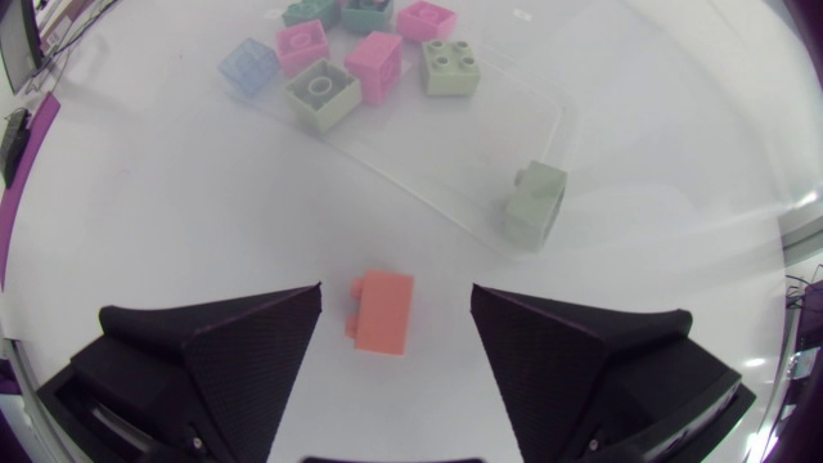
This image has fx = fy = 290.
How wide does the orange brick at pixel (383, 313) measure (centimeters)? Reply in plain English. From the image, the width of the orange brick at pixel (383, 313) is estimated at 1.9 cm.
